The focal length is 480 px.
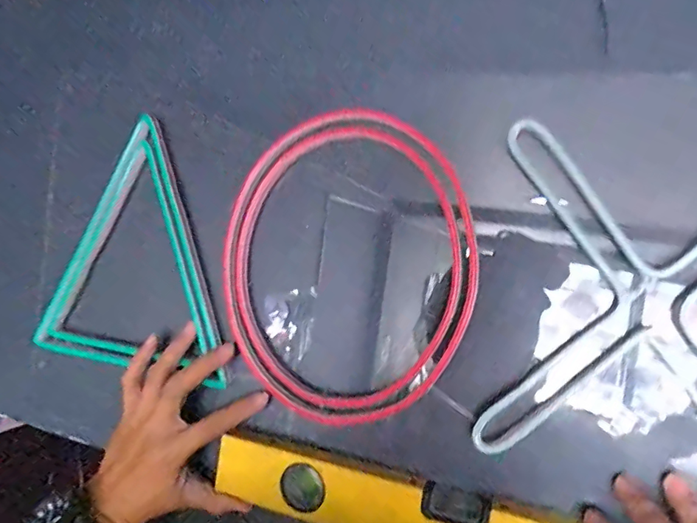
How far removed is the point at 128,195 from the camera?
1.472 feet

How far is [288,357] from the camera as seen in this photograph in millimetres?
405

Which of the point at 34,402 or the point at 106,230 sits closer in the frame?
the point at 106,230

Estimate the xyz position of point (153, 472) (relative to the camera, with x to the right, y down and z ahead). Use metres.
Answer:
(-0.161, 0.175, 0.396)

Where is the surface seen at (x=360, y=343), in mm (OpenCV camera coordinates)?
(10, 69, 399)

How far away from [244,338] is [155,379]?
0.083 metres

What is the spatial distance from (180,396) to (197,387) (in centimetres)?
1.6

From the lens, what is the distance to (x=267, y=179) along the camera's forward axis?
0.402 m

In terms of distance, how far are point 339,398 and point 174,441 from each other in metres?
0.142

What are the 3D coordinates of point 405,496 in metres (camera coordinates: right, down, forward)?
(0.042, 0.172, 0.350)

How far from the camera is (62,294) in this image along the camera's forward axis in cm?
45.9

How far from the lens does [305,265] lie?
41.1cm

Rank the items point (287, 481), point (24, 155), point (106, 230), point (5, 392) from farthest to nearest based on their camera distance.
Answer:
point (5, 392) > point (106, 230) > point (287, 481) > point (24, 155)

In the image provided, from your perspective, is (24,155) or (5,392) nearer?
(24,155)

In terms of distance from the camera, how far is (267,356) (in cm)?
40.6

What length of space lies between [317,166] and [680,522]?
13.54 inches

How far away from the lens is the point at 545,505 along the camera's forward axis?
33.9cm

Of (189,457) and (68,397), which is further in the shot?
(68,397)

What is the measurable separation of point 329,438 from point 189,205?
237mm

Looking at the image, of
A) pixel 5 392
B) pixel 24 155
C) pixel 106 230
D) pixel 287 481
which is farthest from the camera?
pixel 5 392

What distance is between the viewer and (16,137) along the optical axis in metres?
0.274

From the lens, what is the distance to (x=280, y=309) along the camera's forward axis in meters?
0.411

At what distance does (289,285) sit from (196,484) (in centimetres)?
18.2
